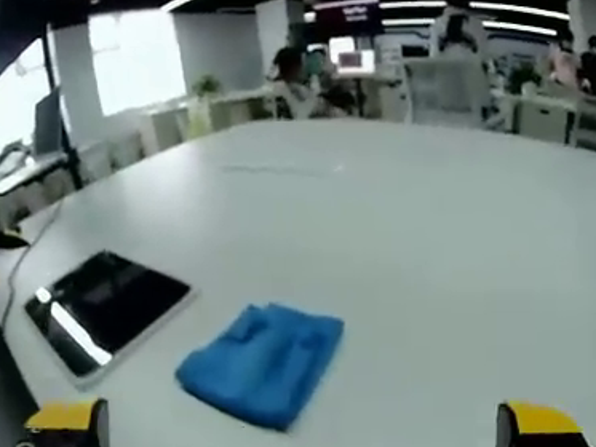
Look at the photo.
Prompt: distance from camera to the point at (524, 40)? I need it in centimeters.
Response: roughly 425.9 centimeters

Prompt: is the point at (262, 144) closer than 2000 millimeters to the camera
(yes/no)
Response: yes

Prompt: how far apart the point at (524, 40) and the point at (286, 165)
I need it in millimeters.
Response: roughly 6197 millimeters

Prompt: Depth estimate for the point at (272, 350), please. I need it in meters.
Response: roughly 0.236 meters

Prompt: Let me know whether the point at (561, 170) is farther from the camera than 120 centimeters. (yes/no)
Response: no

